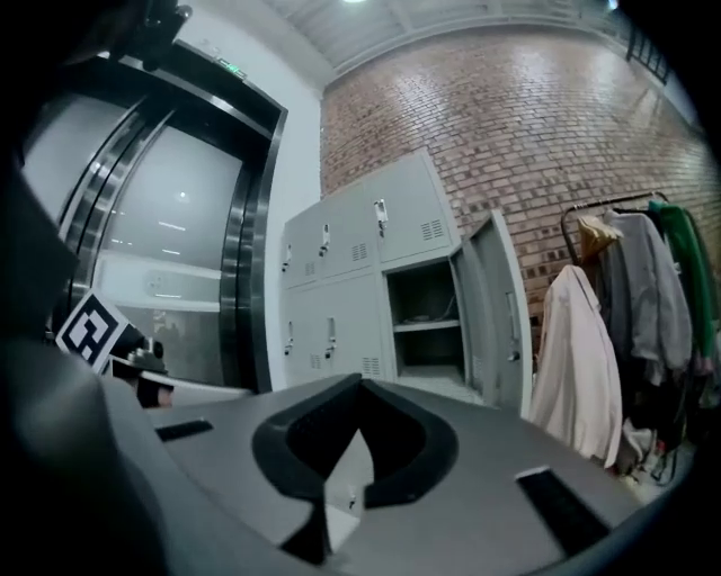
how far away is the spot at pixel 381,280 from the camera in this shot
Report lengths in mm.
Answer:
615
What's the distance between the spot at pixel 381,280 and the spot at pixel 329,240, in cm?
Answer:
33.6
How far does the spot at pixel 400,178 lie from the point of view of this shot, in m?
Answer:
0.623
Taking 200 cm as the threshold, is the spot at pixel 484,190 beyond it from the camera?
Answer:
no
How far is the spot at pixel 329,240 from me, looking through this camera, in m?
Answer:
0.775
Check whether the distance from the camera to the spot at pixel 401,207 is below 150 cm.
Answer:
yes
